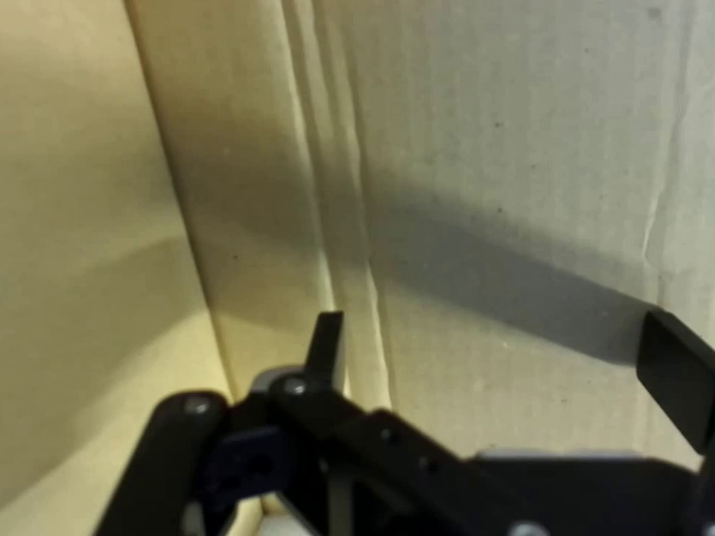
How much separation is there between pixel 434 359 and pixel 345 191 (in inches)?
2.45

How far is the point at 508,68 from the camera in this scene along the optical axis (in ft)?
0.47

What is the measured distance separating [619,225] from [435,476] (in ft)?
0.33

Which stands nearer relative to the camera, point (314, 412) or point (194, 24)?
point (314, 412)

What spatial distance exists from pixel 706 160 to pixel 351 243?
0.331 feet

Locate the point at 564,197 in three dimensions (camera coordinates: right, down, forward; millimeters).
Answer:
(58, -20, 151)

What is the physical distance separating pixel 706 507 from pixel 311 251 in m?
0.12

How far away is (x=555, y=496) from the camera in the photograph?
85 millimetres

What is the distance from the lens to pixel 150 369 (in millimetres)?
163

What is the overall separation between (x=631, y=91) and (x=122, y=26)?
13.7cm

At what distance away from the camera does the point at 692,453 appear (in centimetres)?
16.8

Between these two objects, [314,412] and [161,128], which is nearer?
[314,412]

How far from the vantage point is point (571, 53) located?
5.46 inches

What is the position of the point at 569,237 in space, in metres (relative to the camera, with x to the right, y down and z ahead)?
(0.061, -0.009, 0.155)

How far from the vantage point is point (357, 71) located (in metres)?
0.15

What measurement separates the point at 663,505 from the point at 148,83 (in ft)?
0.54

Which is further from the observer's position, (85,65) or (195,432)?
(85,65)

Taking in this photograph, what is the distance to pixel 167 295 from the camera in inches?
6.68

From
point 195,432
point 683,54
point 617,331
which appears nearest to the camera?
point 195,432

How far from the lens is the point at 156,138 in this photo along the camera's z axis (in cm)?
16.5

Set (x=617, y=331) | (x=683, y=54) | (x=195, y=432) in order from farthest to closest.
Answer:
(x=617, y=331), (x=683, y=54), (x=195, y=432)

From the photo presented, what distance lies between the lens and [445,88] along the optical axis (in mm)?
149

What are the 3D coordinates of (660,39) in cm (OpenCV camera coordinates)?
(7.6, -5.7, 13.3)
